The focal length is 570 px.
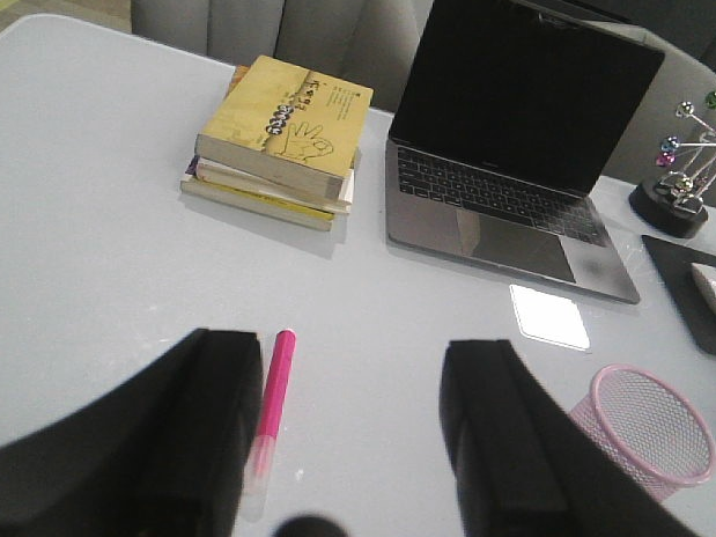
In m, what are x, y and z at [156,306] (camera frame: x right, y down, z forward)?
(-0.159, 0.029, 0.453)

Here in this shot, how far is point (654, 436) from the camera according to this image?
1.363ft

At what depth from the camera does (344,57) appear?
102.1 cm

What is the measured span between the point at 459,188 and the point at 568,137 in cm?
17.4

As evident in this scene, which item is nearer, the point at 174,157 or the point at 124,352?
the point at 124,352

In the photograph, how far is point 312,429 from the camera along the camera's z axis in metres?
0.42

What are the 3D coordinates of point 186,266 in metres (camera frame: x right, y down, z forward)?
(-0.147, -0.002, 0.491)

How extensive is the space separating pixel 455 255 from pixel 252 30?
0.64 meters

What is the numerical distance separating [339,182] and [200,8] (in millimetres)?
580

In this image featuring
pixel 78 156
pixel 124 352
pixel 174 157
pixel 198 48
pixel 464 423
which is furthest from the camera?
pixel 198 48

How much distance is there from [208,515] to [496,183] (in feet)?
2.33

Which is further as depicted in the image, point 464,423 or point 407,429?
point 407,429

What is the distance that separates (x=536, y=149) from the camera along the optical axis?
75.7 centimetres

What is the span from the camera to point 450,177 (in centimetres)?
71.7

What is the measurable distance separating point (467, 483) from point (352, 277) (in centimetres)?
45.7

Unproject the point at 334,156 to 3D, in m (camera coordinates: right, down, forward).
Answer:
(-0.023, -0.111, 0.560)

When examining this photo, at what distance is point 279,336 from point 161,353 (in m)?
0.09

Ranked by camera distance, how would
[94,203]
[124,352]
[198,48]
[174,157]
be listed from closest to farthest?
[124,352], [94,203], [174,157], [198,48]

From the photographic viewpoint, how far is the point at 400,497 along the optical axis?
402 mm

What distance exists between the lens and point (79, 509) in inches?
2.53

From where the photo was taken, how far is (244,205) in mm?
562

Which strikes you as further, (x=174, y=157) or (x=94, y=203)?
(x=174, y=157)

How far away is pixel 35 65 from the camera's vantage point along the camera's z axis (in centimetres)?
63.3
